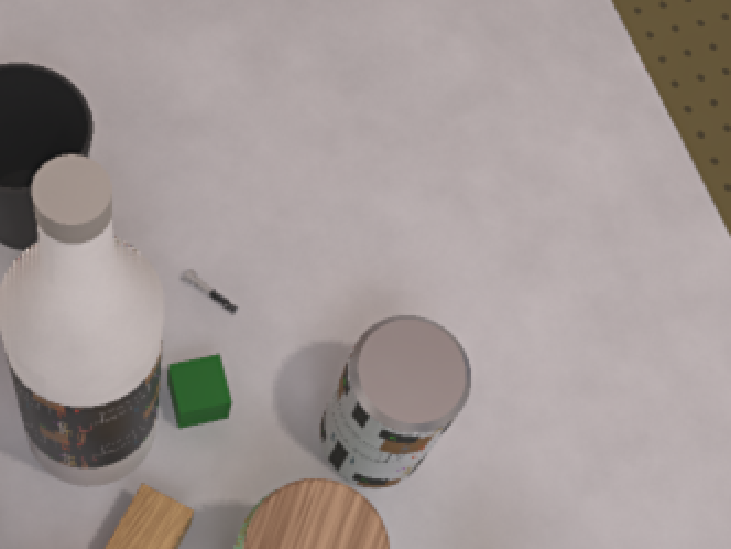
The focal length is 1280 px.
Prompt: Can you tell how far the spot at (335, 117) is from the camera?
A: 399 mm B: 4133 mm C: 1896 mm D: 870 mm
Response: D: 870 mm

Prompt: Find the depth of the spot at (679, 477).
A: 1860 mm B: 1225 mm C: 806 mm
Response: C: 806 mm

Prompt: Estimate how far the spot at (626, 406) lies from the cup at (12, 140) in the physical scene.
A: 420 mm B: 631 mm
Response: A: 420 mm

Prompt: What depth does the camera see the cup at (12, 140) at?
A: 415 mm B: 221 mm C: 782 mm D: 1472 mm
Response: C: 782 mm

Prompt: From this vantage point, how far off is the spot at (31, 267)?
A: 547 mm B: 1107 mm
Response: A: 547 mm

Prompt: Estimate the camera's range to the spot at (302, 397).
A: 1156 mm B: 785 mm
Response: B: 785 mm

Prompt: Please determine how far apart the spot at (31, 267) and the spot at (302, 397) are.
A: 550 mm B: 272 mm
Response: B: 272 mm

